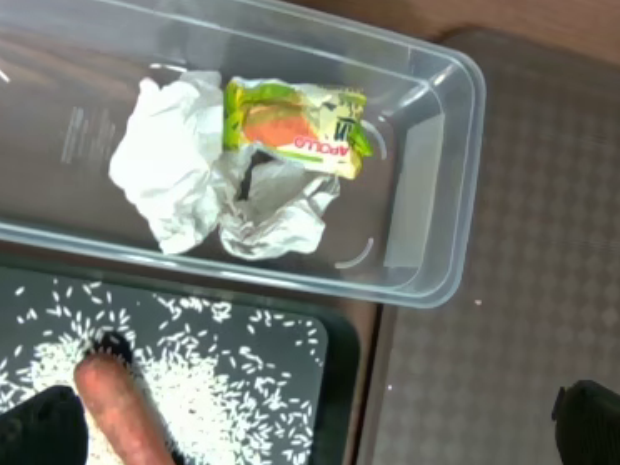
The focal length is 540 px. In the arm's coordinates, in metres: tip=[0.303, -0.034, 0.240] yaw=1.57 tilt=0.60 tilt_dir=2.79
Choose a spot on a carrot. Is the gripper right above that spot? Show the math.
Carrot: at (125, 420)
Spot straight below the gripper: (223, 317)
Gap right in the picture ≈ -0.053 m
Gap up in the picture ≈ -0.055 m
Picture right, in the arm's axes = (cos(yaw), sin(yaw)) = (cos(1.57), sin(1.57)) = (0.001, 1.000)
Picture up, in the arm's axes = (-sin(yaw), cos(yaw)) = (-1.000, 0.001)
Move = gap right × picture right + gap up × picture up = -0.053 × (0.001, 1.000) + (-0.055) × (-1.000, 0.001) = (0.055, -0.053) m
Target = tip + move = (0.303, -0.034) + (0.055, -0.053) = (0.358, -0.087) m
Length of the move = √(0.055² + (-0.053)²) = 0.076 m
Lined up (within 0.02 m)? 0.076 ≥ 0.02, so no
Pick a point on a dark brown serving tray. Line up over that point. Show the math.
Dark brown serving tray: at (610, 295)
Spot straight below the gripper: (223, 317)
Gap right in the picture ≈ 0.277 m
Gap up in the picture ≈ 0.012 m
Picture right, in the arm's axes = (cos(yaw), sin(yaw)) = (cos(1.57), sin(1.57)) = (0.001, 1.000)
Picture up, in the arm's axes = (-sin(yaw), cos(yaw)) = (-1.000, 0.001)
Move = gap right × picture right + gap up × picture up = 0.277 × (0.001, 1.000) + 0.012 × (-1.000, 0.001) = (-0.012, 0.277) m
Target = tip + move = (0.303, -0.034) + (-0.012, 0.277) = (0.291, 0.243) m
Length of the move = √((-0.012)² + 0.277²) = 0.277 m
Lined up before moving (within 0.02 m)? 0.277 ≥ 0.02, so no
